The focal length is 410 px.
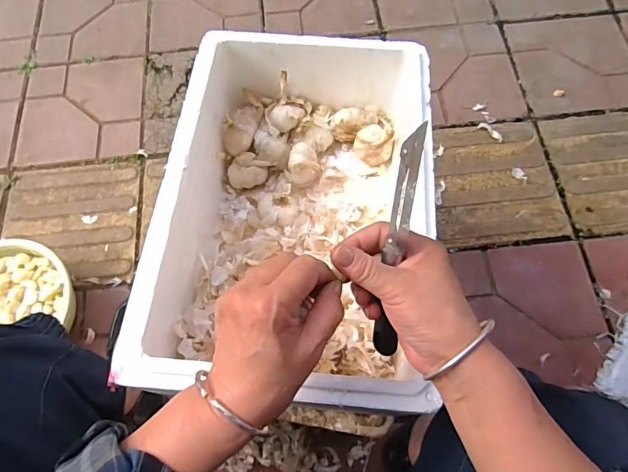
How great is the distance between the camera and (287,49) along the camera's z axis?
0.54 meters

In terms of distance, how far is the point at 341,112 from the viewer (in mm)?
604

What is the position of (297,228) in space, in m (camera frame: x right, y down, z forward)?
(-0.022, -0.010, 0.560)

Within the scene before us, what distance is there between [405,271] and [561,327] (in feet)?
2.20

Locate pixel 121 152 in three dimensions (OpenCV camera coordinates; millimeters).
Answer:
(-448, -193, 963)

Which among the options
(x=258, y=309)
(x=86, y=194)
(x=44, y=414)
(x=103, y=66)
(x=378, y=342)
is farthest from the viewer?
(x=103, y=66)

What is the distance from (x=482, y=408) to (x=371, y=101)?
1.504ft

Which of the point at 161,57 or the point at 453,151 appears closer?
the point at 453,151

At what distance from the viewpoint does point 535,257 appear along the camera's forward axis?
2.778ft

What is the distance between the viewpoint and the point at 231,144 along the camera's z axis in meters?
0.58

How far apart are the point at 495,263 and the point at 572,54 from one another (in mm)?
616

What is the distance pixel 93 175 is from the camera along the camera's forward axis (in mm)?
950

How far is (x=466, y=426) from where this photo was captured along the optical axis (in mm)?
277

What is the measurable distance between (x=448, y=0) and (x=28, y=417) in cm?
125.3

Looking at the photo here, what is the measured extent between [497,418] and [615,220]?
0.82m

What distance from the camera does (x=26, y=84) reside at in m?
1.04

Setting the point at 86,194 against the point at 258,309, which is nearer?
the point at 258,309

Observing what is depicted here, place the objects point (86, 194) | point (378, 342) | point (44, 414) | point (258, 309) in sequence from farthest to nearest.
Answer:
point (86, 194)
point (44, 414)
point (378, 342)
point (258, 309)

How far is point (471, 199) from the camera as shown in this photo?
90.3 cm

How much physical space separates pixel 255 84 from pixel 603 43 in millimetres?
980

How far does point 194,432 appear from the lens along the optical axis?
25.3 centimetres

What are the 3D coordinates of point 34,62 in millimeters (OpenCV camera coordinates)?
(-721, -448, 1068)

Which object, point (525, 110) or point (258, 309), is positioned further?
point (525, 110)
